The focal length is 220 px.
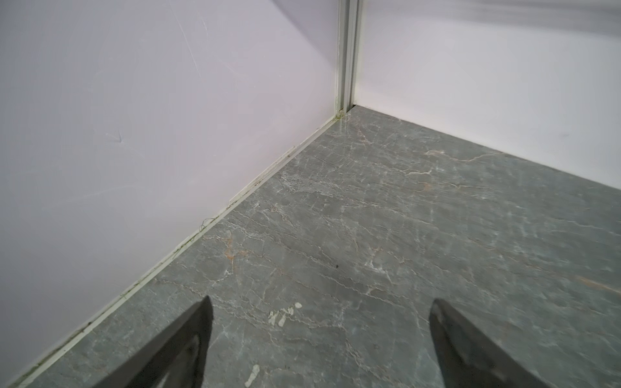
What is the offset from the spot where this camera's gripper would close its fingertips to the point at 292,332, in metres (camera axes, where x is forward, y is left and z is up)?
(0.129, 0.022, -0.085)

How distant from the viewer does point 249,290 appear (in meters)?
0.253

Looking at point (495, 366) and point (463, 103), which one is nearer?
point (495, 366)

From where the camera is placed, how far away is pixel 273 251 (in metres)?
0.283

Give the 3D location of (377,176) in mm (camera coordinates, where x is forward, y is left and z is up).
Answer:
(364, -105, 23)

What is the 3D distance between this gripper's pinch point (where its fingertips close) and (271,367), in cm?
15.8

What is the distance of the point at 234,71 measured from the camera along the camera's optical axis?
295 mm

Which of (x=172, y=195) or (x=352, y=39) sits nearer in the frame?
(x=172, y=195)

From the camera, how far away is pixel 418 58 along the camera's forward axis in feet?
1.359

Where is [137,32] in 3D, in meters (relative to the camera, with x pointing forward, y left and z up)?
(0.205, 0.167, 0.139)

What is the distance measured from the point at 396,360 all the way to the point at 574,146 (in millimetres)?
422

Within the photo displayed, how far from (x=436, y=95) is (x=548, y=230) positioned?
272 millimetres

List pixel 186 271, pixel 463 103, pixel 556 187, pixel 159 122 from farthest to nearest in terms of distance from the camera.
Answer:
pixel 463 103
pixel 556 187
pixel 186 271
pixel 159 122

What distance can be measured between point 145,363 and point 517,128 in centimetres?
53.0

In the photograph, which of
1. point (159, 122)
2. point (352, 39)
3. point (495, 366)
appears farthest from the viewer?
point (352, 39)

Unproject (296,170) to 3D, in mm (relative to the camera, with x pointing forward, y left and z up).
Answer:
(382, 31, 33)

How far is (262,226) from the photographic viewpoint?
308 millimetres

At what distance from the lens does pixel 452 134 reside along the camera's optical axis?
43.1 cm

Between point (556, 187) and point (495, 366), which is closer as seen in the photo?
point (495, 366)

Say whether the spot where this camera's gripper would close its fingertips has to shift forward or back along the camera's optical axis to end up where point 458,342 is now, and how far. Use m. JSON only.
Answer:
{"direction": "back", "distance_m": 0.025}

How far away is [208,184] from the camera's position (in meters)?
0.324

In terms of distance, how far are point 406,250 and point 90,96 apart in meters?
0.361

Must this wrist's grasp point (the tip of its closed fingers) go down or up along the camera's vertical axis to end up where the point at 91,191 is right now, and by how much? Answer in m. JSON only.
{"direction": "up", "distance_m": 0.050}

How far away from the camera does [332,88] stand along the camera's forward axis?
49.0 cm

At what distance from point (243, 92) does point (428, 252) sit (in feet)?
1.060

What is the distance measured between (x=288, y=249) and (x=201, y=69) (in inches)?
9.11

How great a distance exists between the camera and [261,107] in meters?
0.352
